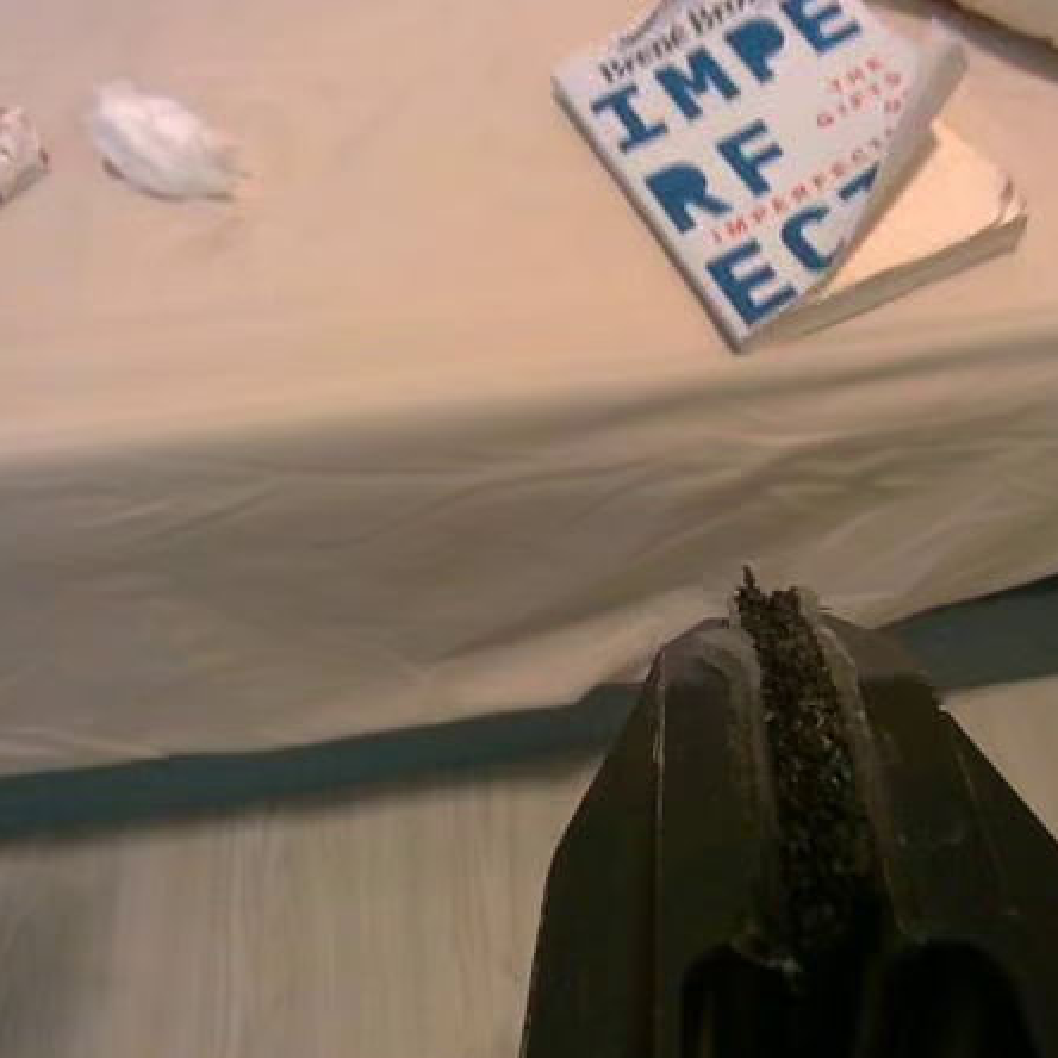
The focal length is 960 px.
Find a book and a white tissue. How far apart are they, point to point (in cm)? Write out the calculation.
Book: at (768, 132), depth ≈ 40.1 cm
White tissue: at (153, 141), depth ≈ 39.8 cm
Difference in the image plane ≈ 25.8 cm
Depth difference = 40.1 − 39.8 = 0.3 cm
Distance = √(difference in the image plane² + depth difference²) = √(25.8² + 0.3²) = 25.8 cm
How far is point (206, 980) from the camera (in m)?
0.69
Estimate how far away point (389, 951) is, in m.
0.69
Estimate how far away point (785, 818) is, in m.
0.07
